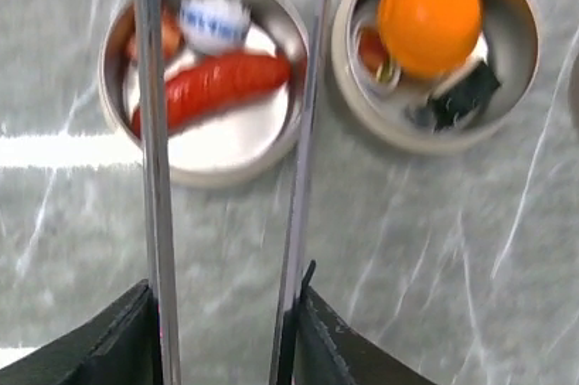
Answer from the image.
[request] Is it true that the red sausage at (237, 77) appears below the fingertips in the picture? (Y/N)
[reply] N
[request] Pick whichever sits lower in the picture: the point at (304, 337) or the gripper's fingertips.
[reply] the point at (304, 337)
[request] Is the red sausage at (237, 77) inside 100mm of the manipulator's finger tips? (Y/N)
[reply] N
